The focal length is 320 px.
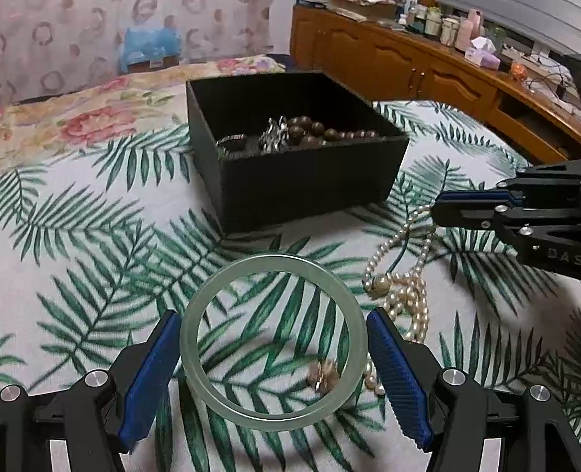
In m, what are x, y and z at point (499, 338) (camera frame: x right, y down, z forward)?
(0.131, 0.064, 0.164)

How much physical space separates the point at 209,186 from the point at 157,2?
6.403 ft

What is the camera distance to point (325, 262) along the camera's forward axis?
19.2 centimetres

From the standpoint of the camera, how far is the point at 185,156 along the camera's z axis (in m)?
0.251

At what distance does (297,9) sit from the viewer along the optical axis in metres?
1.818

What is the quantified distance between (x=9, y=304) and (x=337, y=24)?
1.975 metres

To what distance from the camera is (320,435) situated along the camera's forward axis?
0.123 m

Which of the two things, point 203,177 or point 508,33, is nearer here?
point 203,177

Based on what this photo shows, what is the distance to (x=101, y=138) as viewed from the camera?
2.573ft

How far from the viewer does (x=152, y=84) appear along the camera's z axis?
1.063 m

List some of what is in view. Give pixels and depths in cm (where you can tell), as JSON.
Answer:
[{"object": "pale green jade bangle", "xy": [219, 294]}, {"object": "palm-leaf cover", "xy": [67, 294], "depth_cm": 15.1}, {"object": "wooden cabinet", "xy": [407, 64], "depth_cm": 129.4}, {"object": "small earring", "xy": [323, 375], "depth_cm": 14.0}, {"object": "pearl necklace", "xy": [407, 289]}, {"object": "black jewelry box", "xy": [303, 184], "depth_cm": 19.0}]

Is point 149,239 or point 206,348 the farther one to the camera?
point 149,239

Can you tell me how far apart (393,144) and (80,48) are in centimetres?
200.0

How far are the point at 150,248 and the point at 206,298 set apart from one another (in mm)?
80

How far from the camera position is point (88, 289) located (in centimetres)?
15.5

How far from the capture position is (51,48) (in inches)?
48.12

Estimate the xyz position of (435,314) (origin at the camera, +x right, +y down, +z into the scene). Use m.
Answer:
(0.086, 0.047, 0.173)

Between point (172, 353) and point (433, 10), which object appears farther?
point (433, 10)
